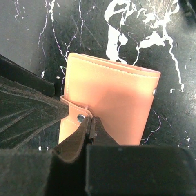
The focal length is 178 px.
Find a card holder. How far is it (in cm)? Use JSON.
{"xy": [112, 91], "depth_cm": 14.3}
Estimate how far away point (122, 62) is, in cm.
15.2
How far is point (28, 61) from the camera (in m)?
0.183
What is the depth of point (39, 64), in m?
0.180
